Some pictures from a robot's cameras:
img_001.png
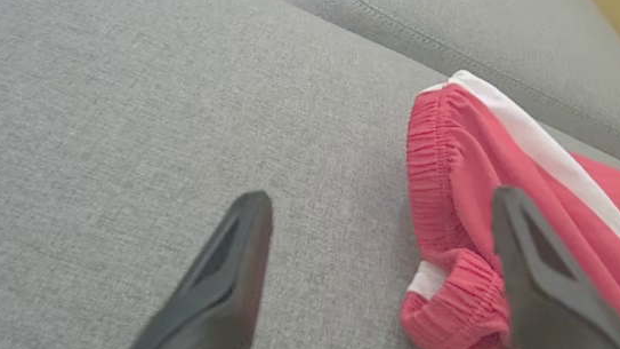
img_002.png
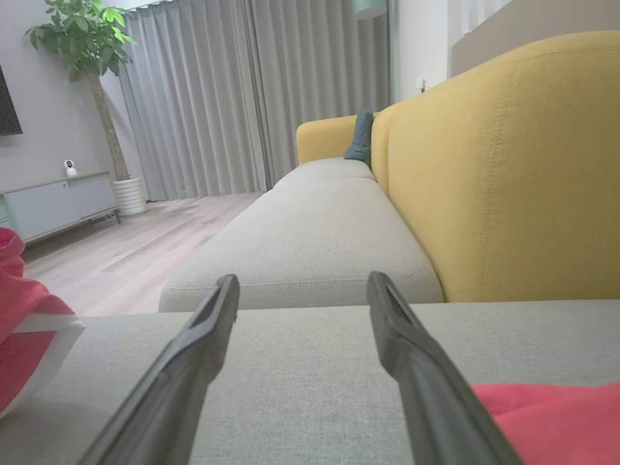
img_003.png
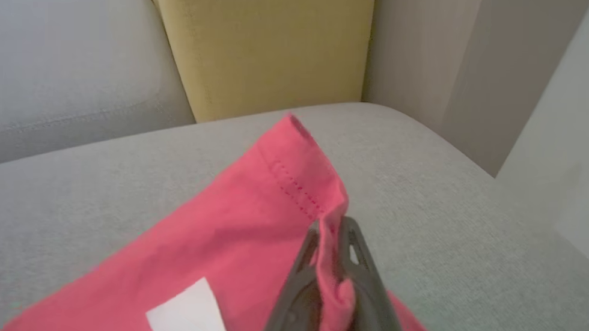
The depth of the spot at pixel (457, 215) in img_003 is 24.0 centimetres.
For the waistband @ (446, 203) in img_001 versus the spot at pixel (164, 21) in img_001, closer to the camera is the waistband @ (446, 203) in img_001.
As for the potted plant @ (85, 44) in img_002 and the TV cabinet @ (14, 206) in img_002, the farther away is the potted plant.
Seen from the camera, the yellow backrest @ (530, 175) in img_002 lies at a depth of 42.8 centimetres.
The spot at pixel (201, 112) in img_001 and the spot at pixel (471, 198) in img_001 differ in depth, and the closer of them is the spot at pixel (471, 198) in img_001.
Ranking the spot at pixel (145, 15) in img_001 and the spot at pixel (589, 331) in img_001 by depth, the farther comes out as the spot at pixel (145, 15) in img_001.
